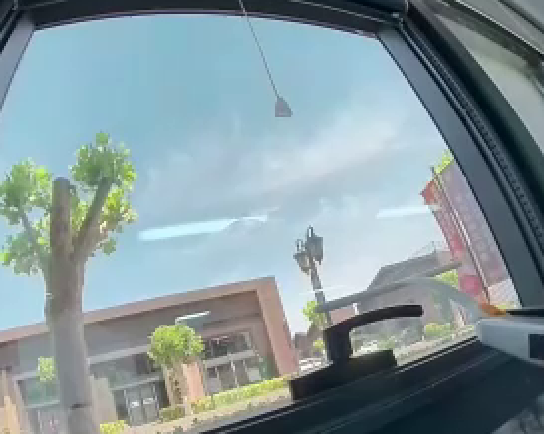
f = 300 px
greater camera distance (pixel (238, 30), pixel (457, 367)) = pixel (238, 30)
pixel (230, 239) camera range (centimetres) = 39.4
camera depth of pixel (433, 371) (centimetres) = 24.3
